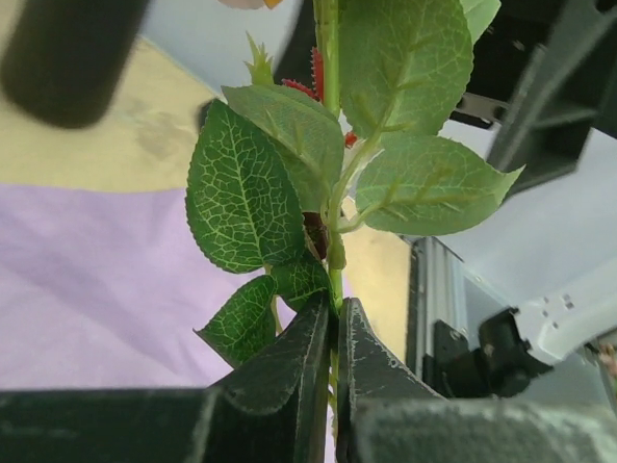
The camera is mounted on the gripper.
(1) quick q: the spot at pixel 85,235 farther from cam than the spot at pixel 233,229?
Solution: Yes.
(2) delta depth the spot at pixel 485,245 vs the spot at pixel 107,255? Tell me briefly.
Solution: Around 384mm, I think.
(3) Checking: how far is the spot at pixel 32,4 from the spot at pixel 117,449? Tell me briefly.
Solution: roughly 472mm
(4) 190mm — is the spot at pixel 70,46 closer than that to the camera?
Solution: No.
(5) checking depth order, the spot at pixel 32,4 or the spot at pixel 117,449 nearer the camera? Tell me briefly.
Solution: Closer: the spot at pixel 117,449
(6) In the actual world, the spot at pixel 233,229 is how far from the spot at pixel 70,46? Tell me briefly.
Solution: Straight line: 376mm.
